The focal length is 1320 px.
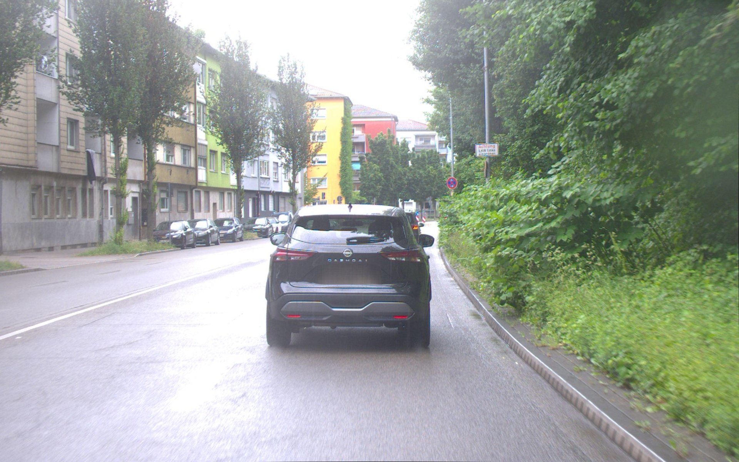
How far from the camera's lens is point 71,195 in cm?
5979

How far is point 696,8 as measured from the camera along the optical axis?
14.9m

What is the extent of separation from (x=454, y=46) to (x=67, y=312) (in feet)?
92.7

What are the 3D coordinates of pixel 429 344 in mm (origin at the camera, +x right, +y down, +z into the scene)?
(652, 1222, 13730)

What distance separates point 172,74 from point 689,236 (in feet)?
142

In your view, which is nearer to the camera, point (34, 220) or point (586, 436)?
point (586, 436)

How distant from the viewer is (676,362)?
9405mm

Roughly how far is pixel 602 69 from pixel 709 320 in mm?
6291

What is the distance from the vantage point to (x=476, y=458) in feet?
27.1

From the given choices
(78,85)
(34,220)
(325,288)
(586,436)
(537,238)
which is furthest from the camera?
(78,85)

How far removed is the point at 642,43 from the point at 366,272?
464 cm

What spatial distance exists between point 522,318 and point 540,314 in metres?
0.70

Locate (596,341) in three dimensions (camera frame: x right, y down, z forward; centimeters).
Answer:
(208, 104, 1195)

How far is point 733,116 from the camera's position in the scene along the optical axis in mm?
14119

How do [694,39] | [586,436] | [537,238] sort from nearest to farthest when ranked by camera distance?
[586,436]
[694,39]
[537,238]

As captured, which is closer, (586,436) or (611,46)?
(586,436)

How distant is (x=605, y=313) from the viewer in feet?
40.6

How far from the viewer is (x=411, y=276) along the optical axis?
13579 millimetres

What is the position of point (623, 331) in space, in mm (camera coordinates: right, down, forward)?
(2117, 860, 10900)

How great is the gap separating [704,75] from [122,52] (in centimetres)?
4304

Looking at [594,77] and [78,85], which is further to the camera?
[78,85]

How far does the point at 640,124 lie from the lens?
15.3 meters

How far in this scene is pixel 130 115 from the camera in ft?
177
